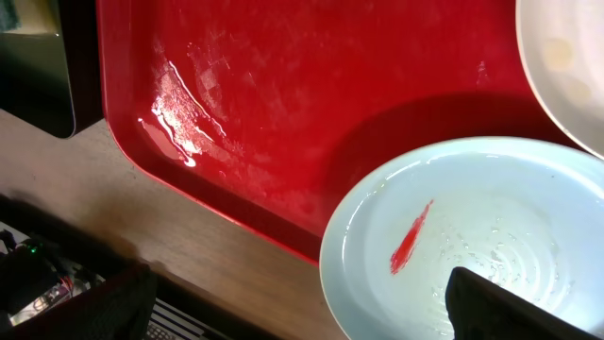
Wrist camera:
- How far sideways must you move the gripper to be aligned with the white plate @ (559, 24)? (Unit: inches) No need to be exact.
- 4 in right
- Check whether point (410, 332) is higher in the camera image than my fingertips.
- no
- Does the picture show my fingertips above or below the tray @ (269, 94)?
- below
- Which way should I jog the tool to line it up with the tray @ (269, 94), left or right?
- left
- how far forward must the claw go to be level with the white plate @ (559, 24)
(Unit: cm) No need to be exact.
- 7 cm
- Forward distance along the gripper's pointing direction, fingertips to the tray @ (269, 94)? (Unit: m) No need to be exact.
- 0.13 m
